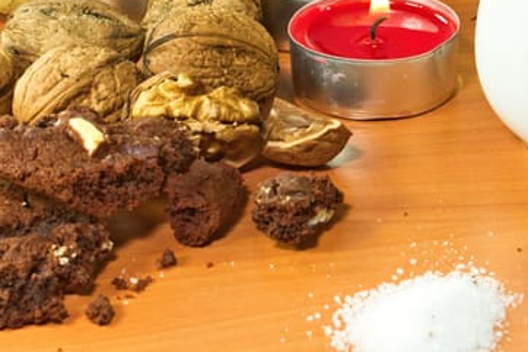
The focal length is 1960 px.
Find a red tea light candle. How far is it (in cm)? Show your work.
Pixel: (374, 54)
Opposite edges: (290, 56), (455, 51)
Size in the image = √((455 - 290)² + (56 - 51)²) = 165 px
True size ≈ 4.0 cm
Distance from the camera = focal length × true size / size in the image = 1960 × 4.0 / 165 = 47.5 cm
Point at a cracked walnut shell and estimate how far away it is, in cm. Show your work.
Pixel: (204, 116)
Opposite edges: (136, 86), (264, 142)
Size in the image = √((264 - 136)² + (142 - 86)²) = 140 px
True size ≈ 3.1 cm
Distance from the camera = focal length × true size / size in the image = 1960 × 3.1 / 140 = 43.4 cm
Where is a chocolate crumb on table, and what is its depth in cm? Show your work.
Pixel: (295, 206)
Opposite edges: (253, 219), (342, 193)
Size in the image = √((342 - 253)² + (219 - 193)²) = 93 px
True size ≈ 2.0 cm
Distance from the camera = focal length × true size / size in the image = 1960 × 2.0 / 93 = 42.2 cm
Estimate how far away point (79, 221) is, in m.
0.42
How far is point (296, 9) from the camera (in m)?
0.49
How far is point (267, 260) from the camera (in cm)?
42.0
